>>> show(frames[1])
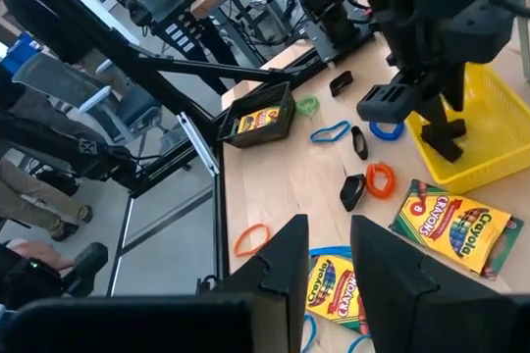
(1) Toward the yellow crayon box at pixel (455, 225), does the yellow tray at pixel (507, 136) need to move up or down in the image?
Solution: down
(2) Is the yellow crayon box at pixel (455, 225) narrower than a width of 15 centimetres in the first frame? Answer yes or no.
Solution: yes
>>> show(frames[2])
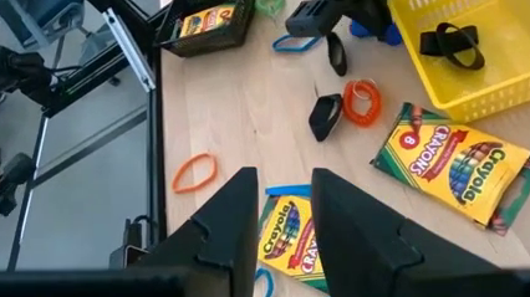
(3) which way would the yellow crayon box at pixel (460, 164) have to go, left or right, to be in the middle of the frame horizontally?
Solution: left
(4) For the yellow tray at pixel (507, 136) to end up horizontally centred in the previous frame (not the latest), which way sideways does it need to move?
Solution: left
